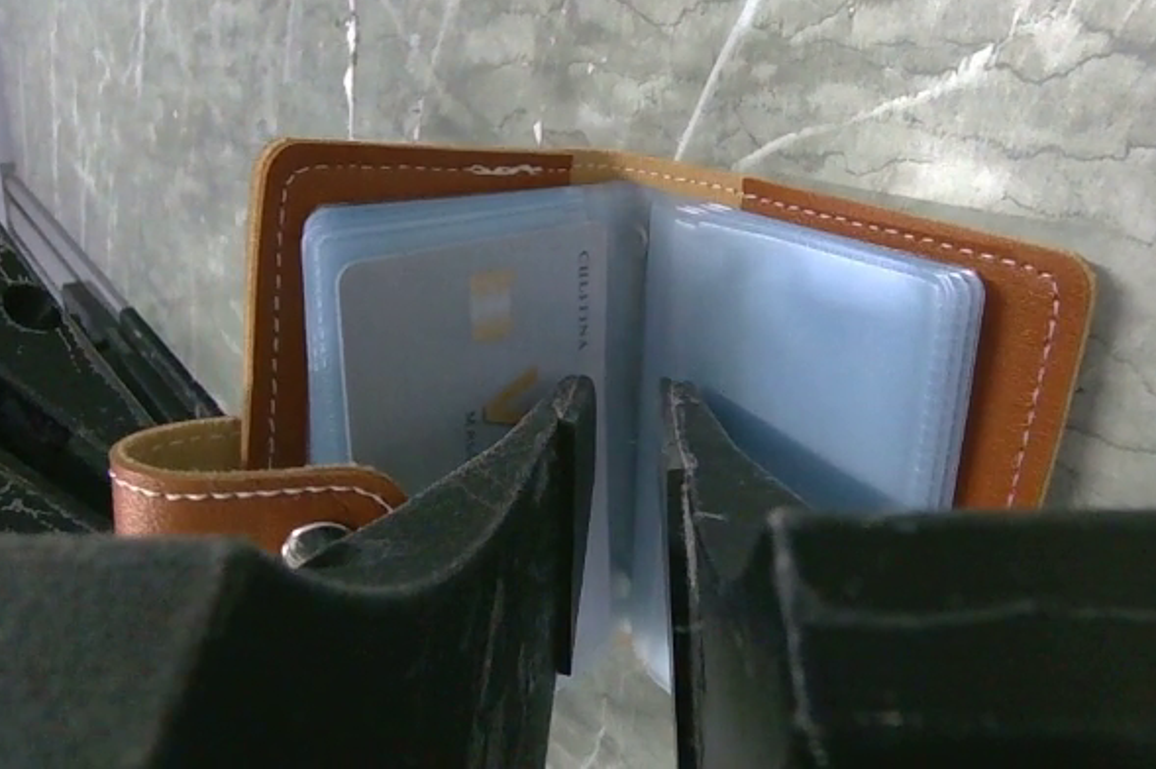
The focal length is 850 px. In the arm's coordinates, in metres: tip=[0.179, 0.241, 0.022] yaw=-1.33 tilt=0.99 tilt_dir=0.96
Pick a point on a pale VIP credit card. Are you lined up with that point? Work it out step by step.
Pale VIP credit card: pixel (473, 318)
Going straight down, the gripper lands at: (626, 400)
Gap right in the image ≈ -0.006 m
Gap up in the image ≈ 0.018 m
Image right, in the arm's axes = (cos(yaw), sin(yaw)) = (cos(-1.33), sin(-1.33)) = (0.238, -0.971)
Image up, in the arm's axes = (-sin(yaw), cos(yaw)) = (0.971, 0.238)
Move = gap right · image right + gap up · image up = -0.006 · (0.238, -0.971) + 0.018 · (0.971, 0.238) = (0.016, 0.010) m
Goal = tip + move = (0.179, 0.241) + (0.016, 0.010) = (0.195, 0.251) m
Distance to move = √(0.016² + 0.010²) = 0.019 m
Lined up (within 0.02 m)? 0.019 < 0.02, so yes
